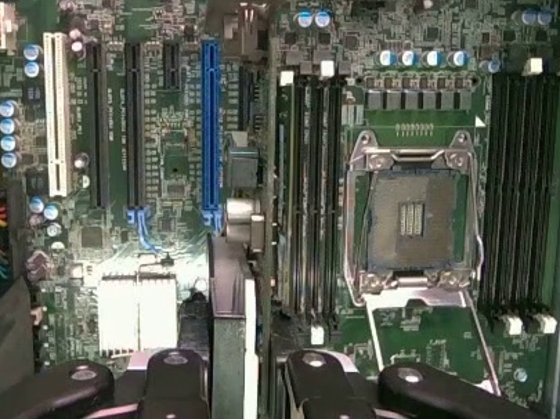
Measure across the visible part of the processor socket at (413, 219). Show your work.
Actual size ≈ 8.5 cm
Opposite edges: (412, 296), (414, 148)
Size in pixels = √((414 - 412)² + (296 - 148)²) = 148 px
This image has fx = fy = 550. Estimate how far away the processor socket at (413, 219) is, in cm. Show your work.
Depth = focal length × actual size / size in pixels = 550 × 8.5 / 148 = 31.6 cm
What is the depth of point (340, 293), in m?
0.317
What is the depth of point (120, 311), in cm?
30.8
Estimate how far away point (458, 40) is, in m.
0.303
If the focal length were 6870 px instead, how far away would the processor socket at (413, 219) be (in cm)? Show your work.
Depth = focal length × actual size / size in pixels = 6870 × 8.5 / 148 = 394.6 cm
